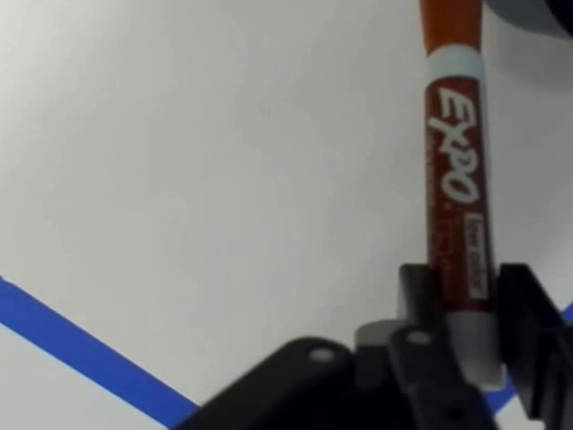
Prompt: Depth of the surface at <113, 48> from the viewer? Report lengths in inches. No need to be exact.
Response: 14 inches.

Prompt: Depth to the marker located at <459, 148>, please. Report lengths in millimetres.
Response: 188 millimetres.

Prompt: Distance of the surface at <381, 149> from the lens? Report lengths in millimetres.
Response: 378 millimetres.

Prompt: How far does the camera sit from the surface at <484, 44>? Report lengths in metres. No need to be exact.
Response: 0.36 metres.

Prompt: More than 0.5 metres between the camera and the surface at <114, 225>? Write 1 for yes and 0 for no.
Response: 0

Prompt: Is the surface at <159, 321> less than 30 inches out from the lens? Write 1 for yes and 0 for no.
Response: 1

